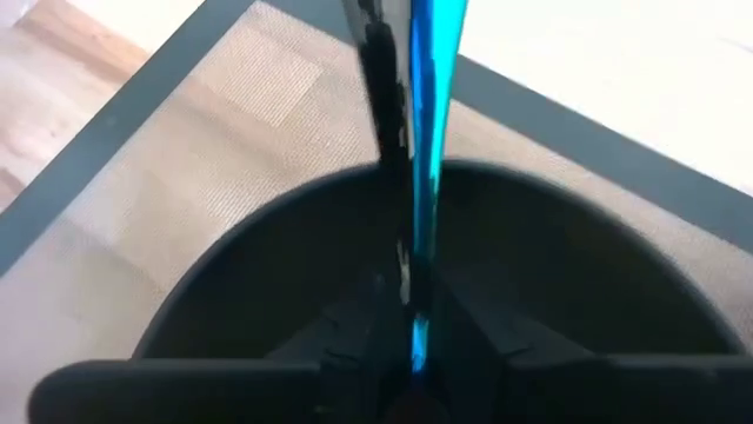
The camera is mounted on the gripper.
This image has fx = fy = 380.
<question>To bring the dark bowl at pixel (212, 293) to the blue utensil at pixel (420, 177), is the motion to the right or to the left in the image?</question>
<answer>right</answer>
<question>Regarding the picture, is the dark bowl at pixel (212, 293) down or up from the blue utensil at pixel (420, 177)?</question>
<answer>down</answer>
